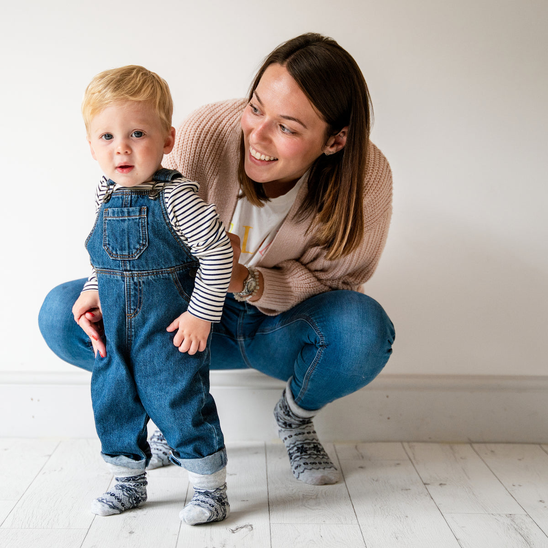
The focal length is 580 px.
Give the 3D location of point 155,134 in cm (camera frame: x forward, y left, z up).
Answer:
(104, 21, 25)

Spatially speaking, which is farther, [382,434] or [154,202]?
[382,434]

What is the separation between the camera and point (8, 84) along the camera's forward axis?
5.09 feet

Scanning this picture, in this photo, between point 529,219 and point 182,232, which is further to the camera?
point 529,219

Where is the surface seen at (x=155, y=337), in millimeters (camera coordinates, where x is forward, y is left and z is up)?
(1073, 220, -119)

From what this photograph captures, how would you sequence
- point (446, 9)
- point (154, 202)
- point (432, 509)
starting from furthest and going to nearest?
point (446, 9), point (432, 509), point (154, 202)

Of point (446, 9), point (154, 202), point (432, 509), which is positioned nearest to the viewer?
point (154, 202)

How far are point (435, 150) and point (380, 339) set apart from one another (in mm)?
620

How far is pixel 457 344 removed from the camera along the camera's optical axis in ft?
5.55

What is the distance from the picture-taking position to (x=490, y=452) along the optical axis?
5.24 ft

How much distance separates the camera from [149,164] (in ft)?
3.41

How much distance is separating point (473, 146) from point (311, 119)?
2.11 feet

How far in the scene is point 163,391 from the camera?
1.08 metres

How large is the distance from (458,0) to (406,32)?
159 mm

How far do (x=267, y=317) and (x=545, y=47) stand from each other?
40.9 inches

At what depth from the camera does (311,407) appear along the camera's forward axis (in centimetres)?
140

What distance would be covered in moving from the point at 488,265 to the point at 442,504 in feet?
2.31

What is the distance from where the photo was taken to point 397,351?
5.55 feet

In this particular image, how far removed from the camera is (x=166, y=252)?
1.06 m

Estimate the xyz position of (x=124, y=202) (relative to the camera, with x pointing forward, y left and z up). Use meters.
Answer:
(1.06, 0.28, 0.13)

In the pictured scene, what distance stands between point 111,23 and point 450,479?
1.46 meters

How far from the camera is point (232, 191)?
1.35 m

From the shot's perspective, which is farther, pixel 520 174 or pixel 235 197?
pixel 520 174
